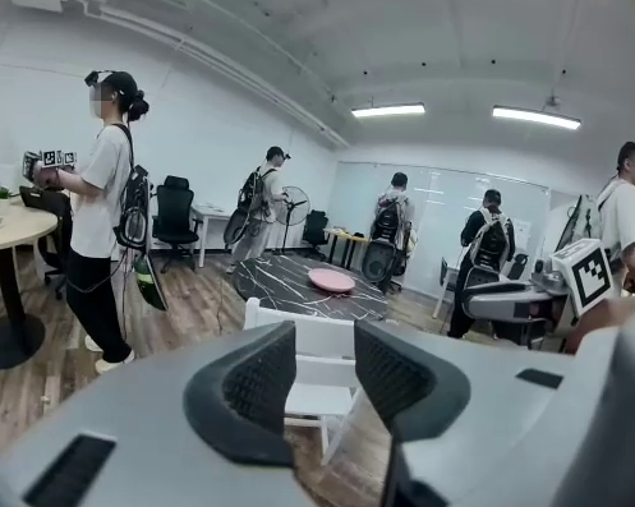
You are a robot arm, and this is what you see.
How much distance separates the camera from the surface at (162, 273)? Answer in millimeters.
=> 1898 mm
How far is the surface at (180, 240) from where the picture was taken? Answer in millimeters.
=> 2013 mm
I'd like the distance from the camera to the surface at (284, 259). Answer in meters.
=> 1.22 m
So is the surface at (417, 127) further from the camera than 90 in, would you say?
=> yes
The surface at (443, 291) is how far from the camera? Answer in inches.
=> 89 in
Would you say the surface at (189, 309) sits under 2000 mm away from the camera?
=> yes
